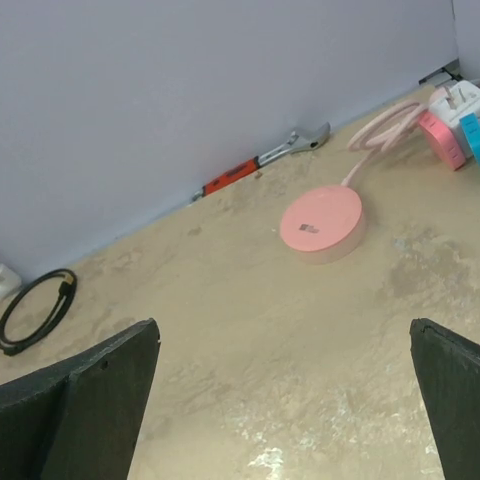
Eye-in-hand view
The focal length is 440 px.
**In a NumPy image array indexed as img[row, col] with row 0 at the top, is the row index of the flat pink disc smaller than that of the pink plug?**
no

**If things can only be pushed leftward in the camera's view, which of the flat pink disc or the pink plug should be pushed to widen the gap between them?**
the flat pink disc

**If each object's y is its pixel distance from the top edge of the image, which is nearer zero, the pink plug or the flat pink disc?**
the pink plug

**Moving the center of a region of interest from the pink plug over to the flat pink disc, is the horizontal move to the left or right?**
left

